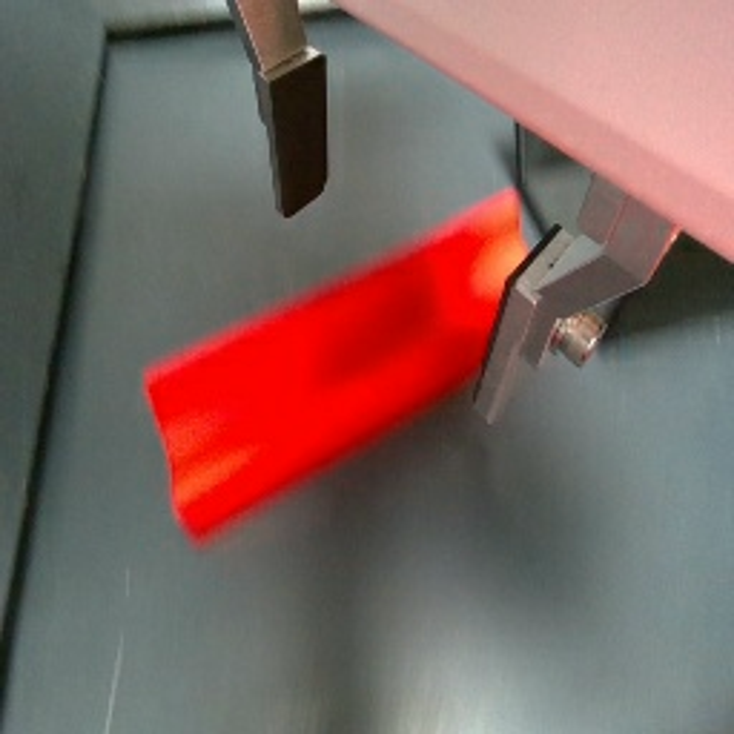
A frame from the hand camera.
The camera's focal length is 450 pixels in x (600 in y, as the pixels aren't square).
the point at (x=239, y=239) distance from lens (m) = 0.20
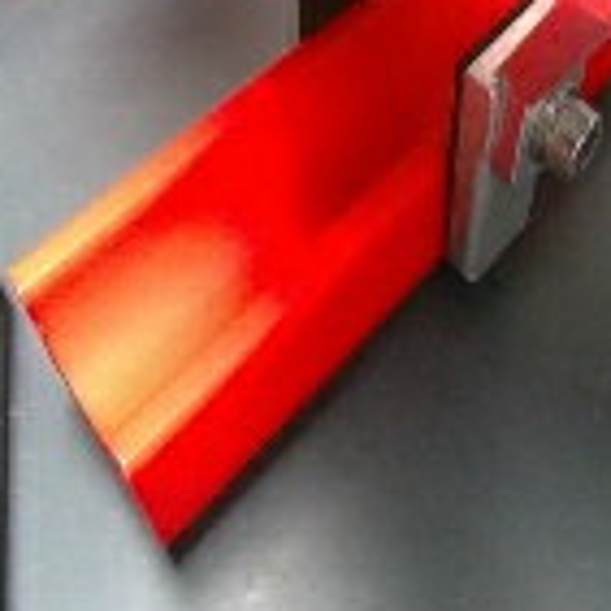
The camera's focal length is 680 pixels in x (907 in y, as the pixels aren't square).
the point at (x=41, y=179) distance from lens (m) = 0.17
